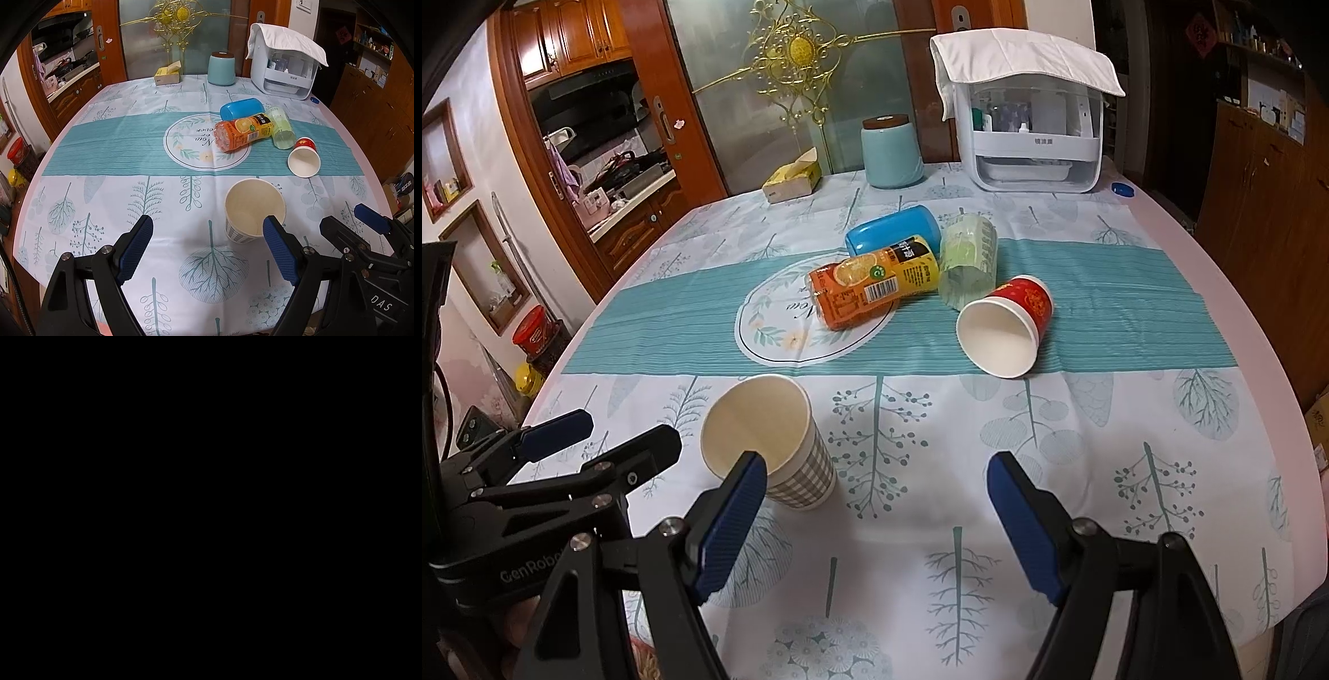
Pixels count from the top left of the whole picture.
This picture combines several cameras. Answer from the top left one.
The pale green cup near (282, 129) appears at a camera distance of 30.7 centimetres.
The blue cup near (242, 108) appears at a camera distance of 35.2 centimetres.
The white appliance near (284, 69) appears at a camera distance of 44.9 centimetres.
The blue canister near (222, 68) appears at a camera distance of 49.9 centimetres.
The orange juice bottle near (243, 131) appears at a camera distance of 29.8 centimetres.
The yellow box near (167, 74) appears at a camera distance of 53.4 centimetres.
